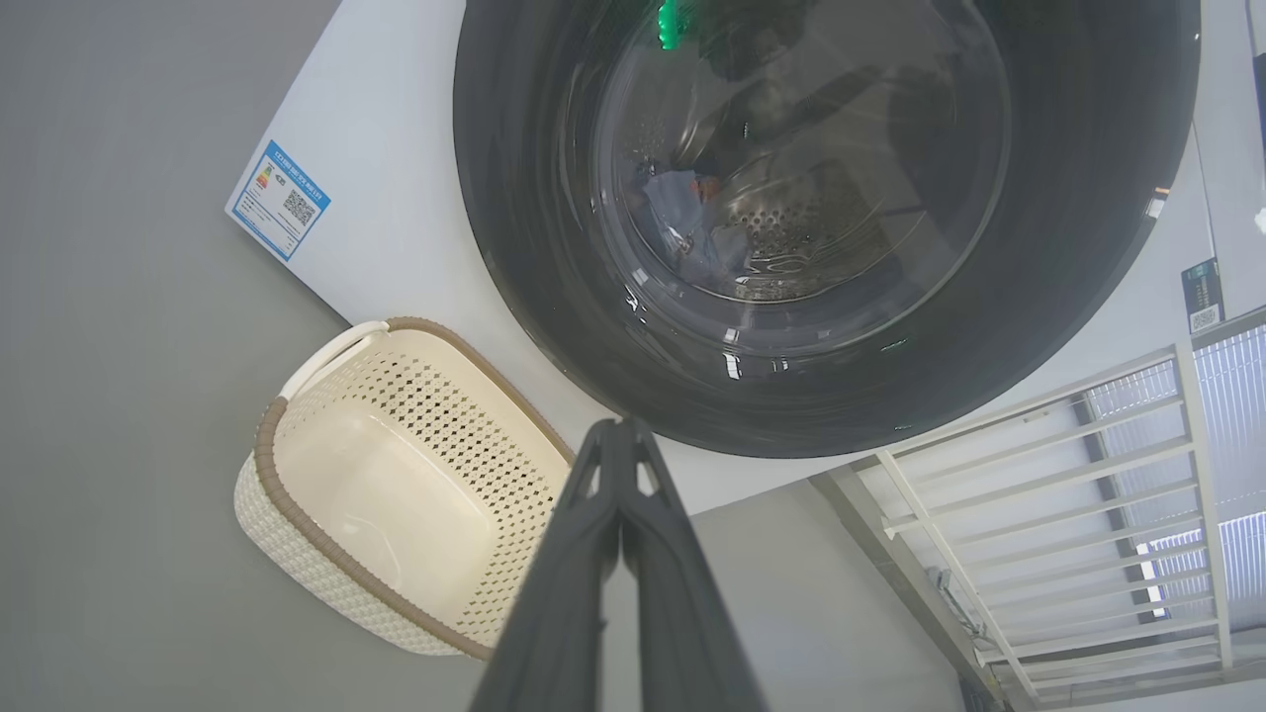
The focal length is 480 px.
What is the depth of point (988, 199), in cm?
32.0
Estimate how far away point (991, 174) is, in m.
0.313
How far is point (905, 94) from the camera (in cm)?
32.2
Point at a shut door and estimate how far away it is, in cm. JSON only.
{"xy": [533, 247], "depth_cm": 37.8}
